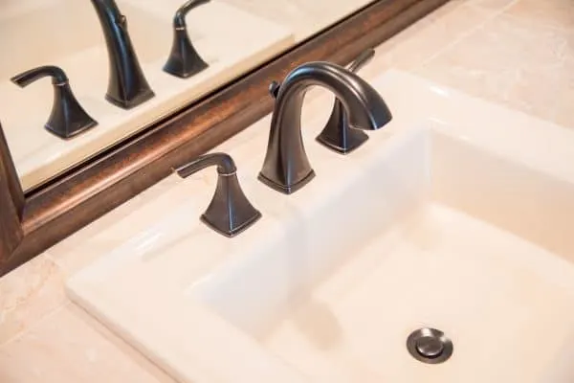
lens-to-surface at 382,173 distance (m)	1.69
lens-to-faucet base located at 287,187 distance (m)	1.60
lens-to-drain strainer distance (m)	1.57
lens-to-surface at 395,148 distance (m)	1.71
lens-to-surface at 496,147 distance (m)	1.69
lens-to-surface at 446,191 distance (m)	1.77
